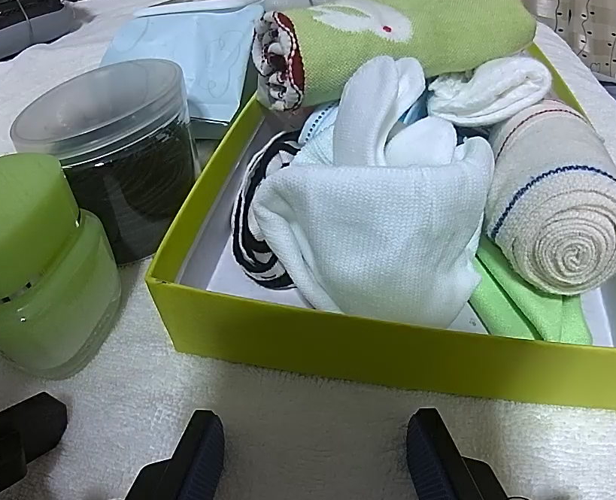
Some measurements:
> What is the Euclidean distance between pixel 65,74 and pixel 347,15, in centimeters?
It comes to 31.8 centimeters.
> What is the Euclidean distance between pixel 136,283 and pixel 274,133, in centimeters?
It comes to 8.9 centimeters.
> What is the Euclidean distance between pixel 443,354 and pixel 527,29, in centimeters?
It comes to 13.7 centimeters.
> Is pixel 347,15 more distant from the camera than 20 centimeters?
nope
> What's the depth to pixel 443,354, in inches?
That's 4.4 inches.
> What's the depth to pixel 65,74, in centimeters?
Maybe 35.0 centimeters.
